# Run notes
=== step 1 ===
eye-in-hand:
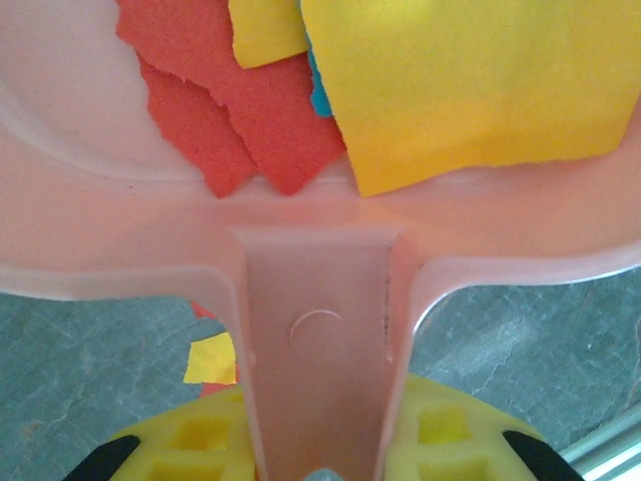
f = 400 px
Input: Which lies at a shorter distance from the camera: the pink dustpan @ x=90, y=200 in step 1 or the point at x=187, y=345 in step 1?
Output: The pink dustpan @ x=90, y=200 in step 1.
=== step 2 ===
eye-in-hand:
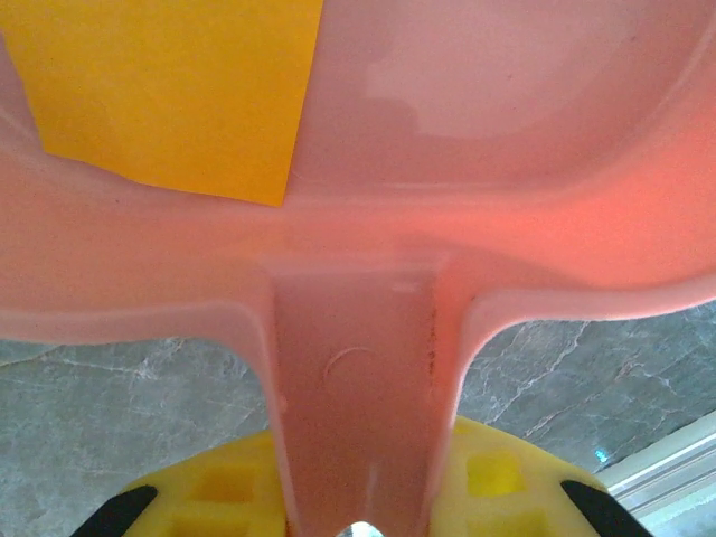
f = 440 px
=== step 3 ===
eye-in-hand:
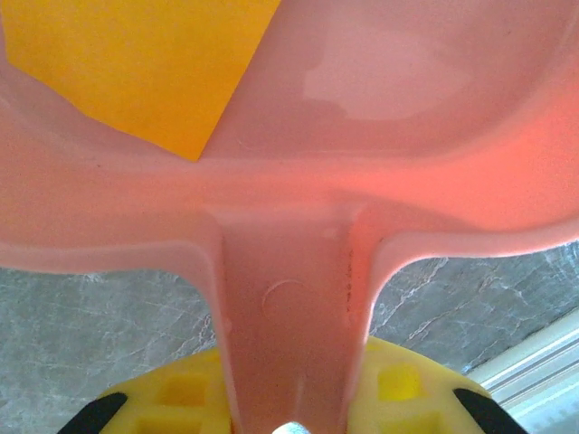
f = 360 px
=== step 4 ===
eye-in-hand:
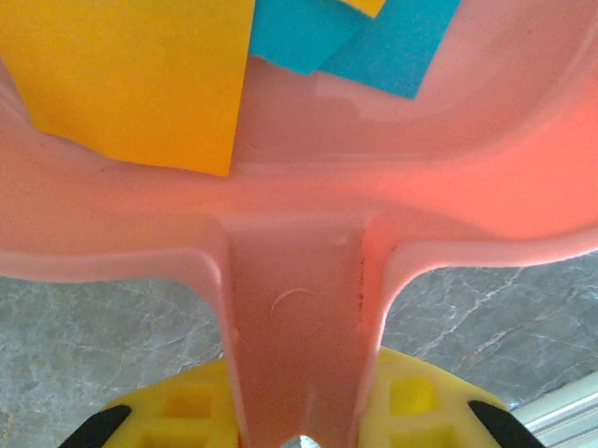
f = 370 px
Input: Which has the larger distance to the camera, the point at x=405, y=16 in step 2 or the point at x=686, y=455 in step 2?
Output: The point at x=686, y=455 in step 2.
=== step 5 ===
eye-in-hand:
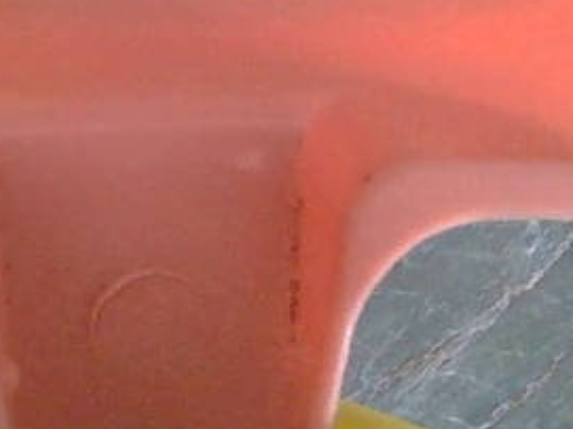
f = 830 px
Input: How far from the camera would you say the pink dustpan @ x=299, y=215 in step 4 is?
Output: 6 cm.
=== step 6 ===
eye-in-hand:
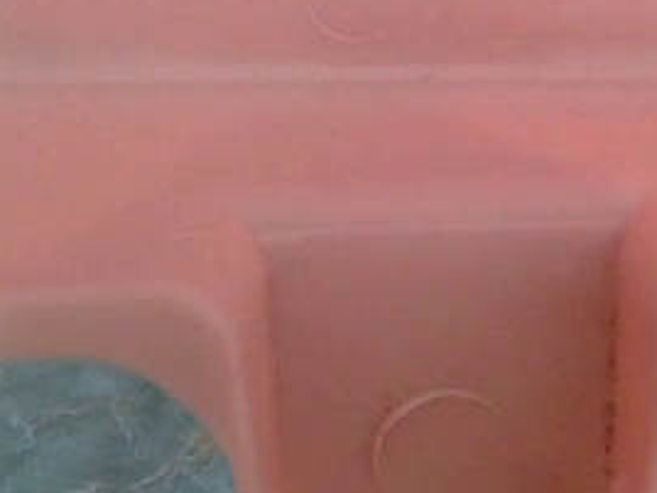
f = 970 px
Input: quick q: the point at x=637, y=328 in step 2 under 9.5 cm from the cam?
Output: Nope.
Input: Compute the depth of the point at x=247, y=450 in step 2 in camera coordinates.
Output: 7 cm.
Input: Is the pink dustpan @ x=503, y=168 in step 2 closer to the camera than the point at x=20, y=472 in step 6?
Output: Yep.
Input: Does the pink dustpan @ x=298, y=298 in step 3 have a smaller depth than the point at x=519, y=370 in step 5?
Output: Yep.
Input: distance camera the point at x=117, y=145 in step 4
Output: 7 cm.
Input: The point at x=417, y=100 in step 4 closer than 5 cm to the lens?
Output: Nope.
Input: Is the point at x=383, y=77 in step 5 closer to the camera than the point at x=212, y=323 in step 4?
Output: Yep.
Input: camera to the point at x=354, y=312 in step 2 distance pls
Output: 6 cm.
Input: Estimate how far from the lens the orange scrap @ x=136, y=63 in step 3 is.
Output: 7 cm.
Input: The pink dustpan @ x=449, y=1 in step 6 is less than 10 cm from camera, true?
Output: Yep.
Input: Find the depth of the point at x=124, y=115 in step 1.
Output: 8 cm.
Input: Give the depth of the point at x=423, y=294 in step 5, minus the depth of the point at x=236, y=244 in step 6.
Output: 9 cm.
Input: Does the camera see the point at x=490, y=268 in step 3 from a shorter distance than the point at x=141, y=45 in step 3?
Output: Nope.
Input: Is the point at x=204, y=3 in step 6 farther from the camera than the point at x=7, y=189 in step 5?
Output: Yep.
